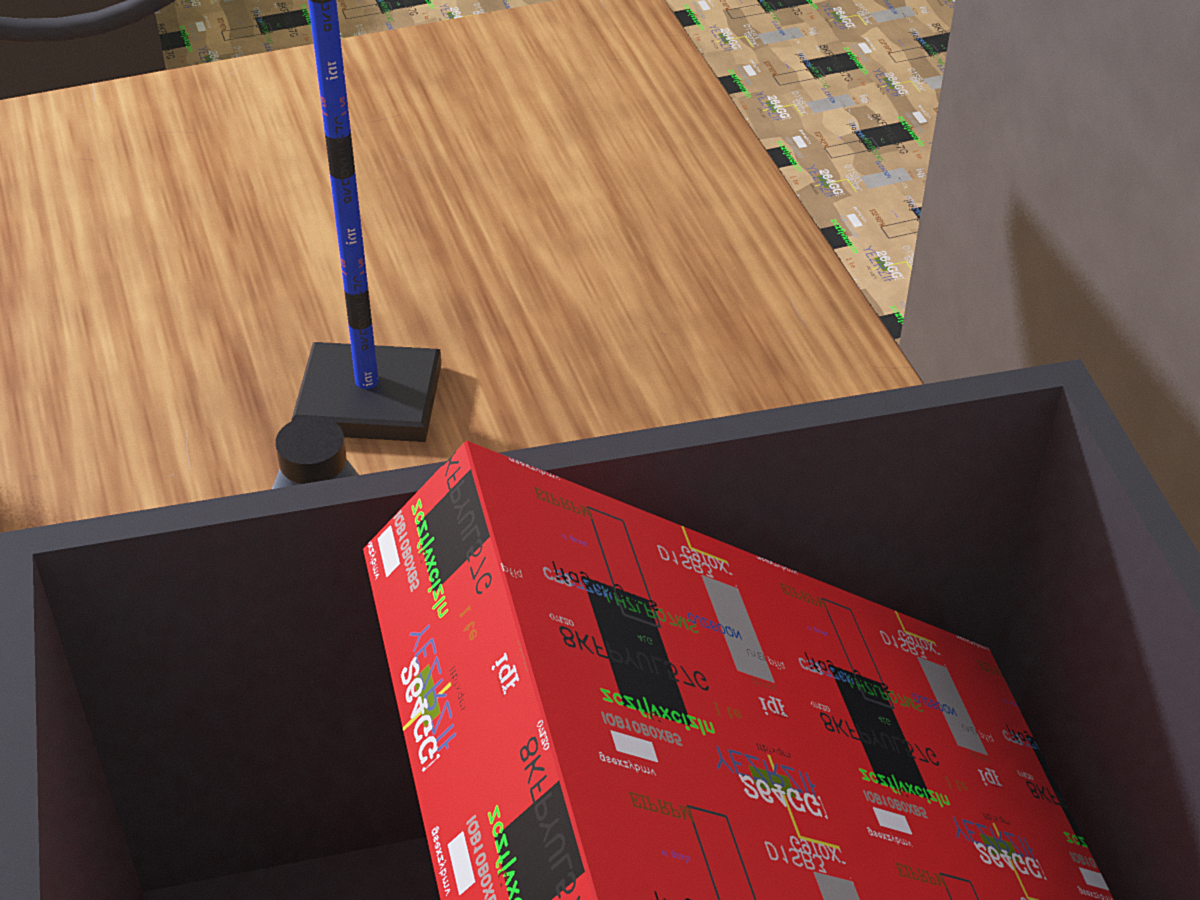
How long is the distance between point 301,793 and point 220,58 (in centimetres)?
214.1

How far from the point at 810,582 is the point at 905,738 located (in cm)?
6.8

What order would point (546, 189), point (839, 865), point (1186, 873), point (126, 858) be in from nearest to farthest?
point (839, 865) → point (1186, 873) → point (126, 858) → point (546, 189)

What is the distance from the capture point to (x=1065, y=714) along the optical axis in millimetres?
734

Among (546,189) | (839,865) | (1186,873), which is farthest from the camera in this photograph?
(546,189)

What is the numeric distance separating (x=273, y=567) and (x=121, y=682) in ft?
0.260

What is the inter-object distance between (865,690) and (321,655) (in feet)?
0.674

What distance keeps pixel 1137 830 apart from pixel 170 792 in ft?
1.232

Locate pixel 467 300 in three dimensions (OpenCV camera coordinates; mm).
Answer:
(-76, -86, 1054)

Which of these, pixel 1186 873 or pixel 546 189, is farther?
pixel 546 189

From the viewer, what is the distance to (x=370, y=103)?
1.190 meters

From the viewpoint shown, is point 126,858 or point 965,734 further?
point 126,858

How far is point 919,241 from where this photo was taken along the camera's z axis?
5.158 ft

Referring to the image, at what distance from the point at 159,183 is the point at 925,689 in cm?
64.6

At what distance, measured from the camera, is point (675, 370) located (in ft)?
3.326

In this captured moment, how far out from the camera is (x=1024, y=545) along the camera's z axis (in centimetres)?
74.8

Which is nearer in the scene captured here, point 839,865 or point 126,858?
point 839,865

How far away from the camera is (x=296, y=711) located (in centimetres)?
71.9

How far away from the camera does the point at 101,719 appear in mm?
695

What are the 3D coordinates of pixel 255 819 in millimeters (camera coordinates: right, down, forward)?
(-143, 153, 763)

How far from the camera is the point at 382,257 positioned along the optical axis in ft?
3.546

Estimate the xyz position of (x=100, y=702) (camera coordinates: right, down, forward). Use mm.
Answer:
(-187, 94, 688)

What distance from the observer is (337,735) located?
0.735m
